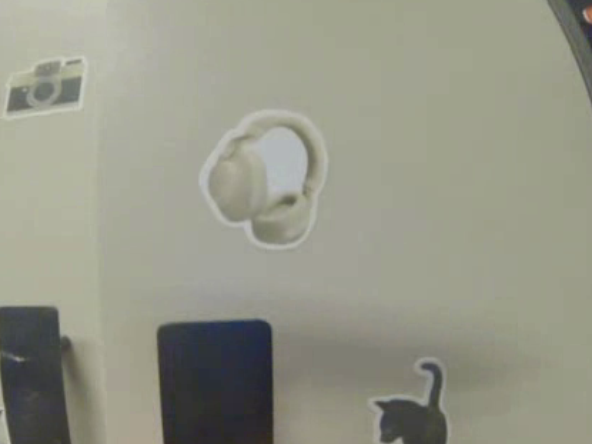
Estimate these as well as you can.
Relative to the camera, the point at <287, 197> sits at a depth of 20.7 cm.
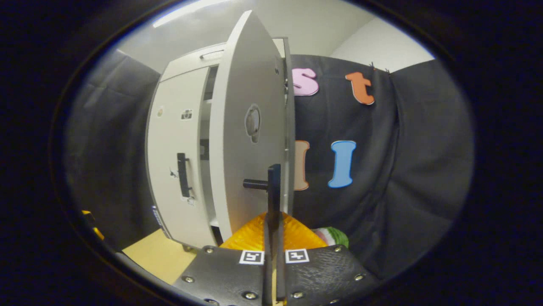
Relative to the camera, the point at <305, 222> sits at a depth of 80.6 cm.
